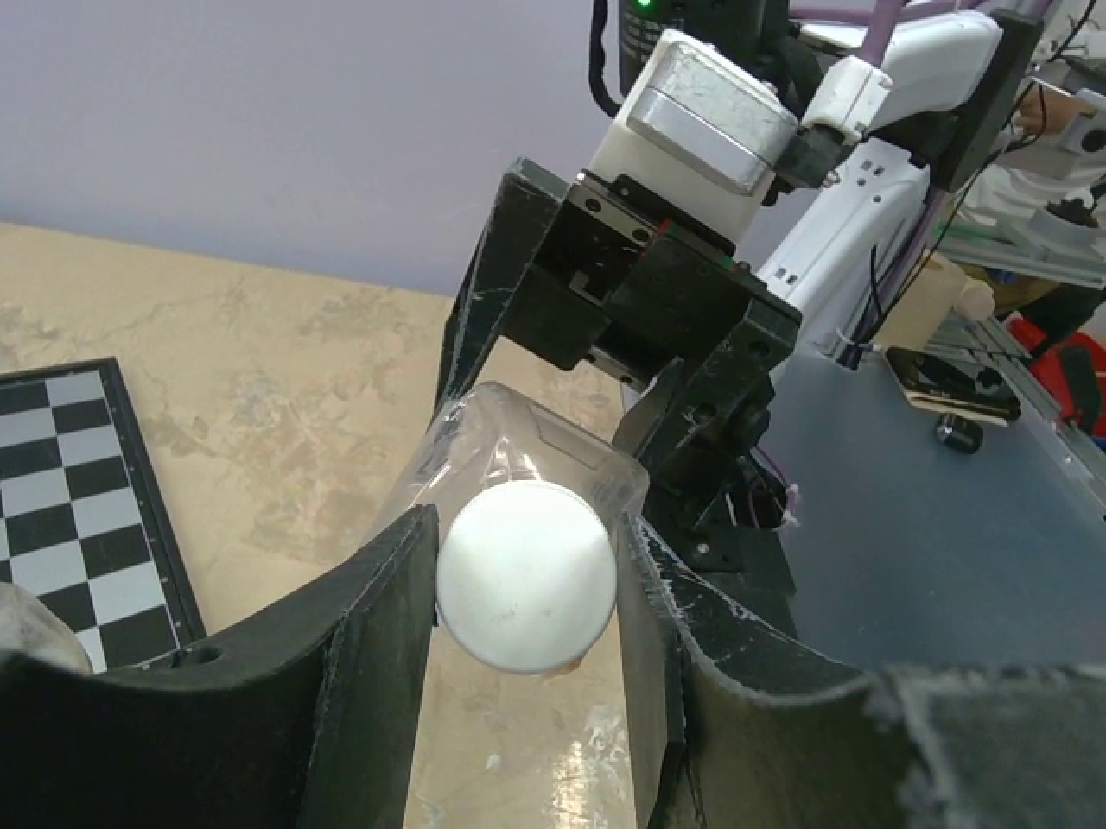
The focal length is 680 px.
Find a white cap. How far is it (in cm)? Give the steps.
Location: (527, 569)
Edge pixels: (527, 480), (527, 672)
Size in pixels = 672 - 480 = 192 px
True size ≈ 3.9 cm
Distance = focal length · true size / size in pixels = 680 · 3.9 / 192 = 13.8 cm
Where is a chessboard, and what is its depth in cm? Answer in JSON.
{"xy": [87, 534], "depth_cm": 43.2}
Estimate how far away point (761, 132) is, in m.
0.18
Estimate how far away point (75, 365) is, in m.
0.55
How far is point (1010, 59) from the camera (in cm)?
44.1
